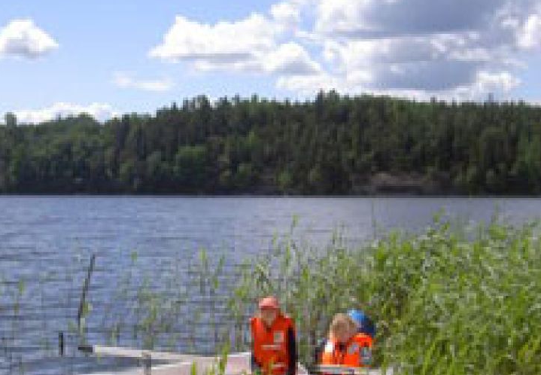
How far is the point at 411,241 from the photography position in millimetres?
11925

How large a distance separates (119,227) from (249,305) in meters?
39.2

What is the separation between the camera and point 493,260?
9191 mm

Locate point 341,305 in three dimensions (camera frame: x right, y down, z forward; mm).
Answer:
(893, 1475, 11770)

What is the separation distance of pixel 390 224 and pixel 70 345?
2944 centimetres

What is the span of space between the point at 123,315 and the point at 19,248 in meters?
19.2

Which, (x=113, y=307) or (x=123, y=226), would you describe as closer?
(x=113, y=307)

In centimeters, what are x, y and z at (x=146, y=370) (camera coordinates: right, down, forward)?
(-111, 164, 835)

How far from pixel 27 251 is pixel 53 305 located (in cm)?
1564

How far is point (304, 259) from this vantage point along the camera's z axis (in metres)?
14.3

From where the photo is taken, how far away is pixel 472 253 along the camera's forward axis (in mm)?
10170

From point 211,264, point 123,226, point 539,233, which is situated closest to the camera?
point 539,233

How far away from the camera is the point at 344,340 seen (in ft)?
26.5

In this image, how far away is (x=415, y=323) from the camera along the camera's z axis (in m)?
8.52

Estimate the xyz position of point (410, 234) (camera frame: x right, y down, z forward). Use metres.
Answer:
(1.91, 0.65, 12.96)

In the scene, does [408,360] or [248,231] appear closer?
[408,360]

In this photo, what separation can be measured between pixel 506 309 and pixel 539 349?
1.70 ft

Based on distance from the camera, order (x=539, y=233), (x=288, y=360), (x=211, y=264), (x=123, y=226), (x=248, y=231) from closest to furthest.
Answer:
1. (x=288, y=360)
2. (x=539, y=233)
3. (x=211, y=264)
4. (x=248, y=231)
5. (x=123, y=226)

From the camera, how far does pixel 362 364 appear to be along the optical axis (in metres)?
8.05

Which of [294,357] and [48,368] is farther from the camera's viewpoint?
[48,368]

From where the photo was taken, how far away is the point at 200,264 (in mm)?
19718

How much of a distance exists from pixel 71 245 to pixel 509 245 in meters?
29.8

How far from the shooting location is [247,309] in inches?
547
